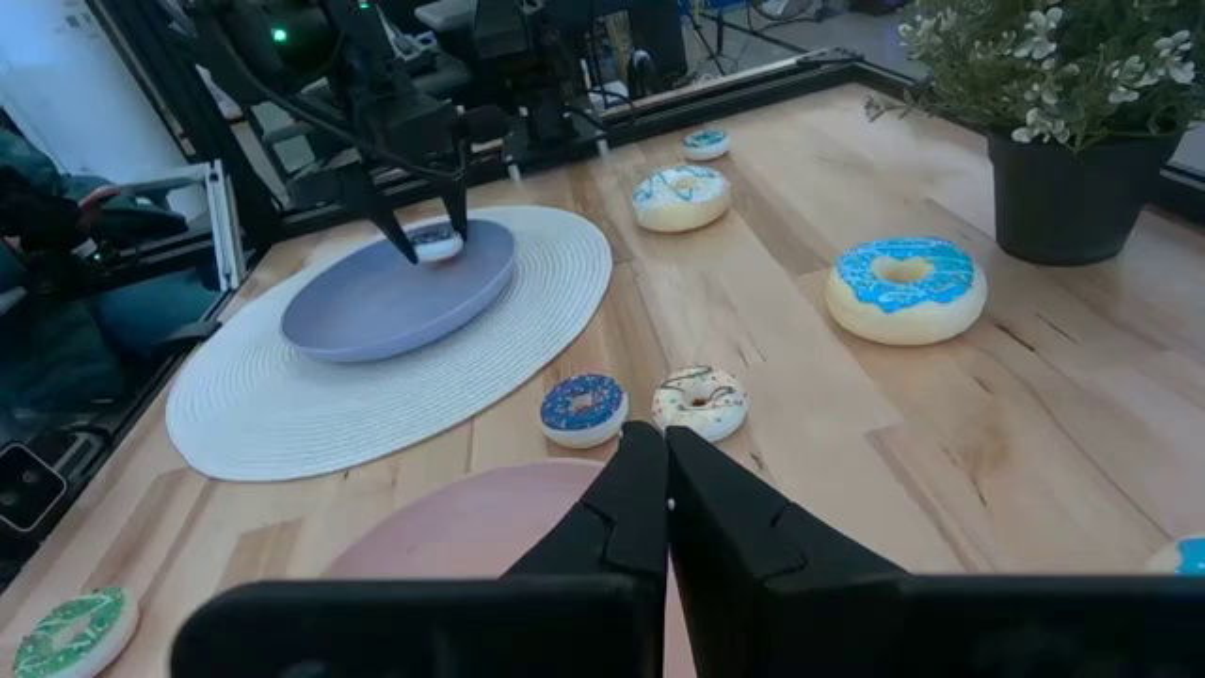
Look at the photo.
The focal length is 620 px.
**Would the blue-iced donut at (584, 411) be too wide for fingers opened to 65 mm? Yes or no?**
no

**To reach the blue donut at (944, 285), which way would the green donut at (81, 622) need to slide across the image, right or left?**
right

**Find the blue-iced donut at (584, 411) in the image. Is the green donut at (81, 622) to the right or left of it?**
left

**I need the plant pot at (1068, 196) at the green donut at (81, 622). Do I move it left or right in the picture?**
left

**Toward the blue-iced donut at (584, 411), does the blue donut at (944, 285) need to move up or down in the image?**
down

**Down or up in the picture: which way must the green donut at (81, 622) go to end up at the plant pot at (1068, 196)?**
up

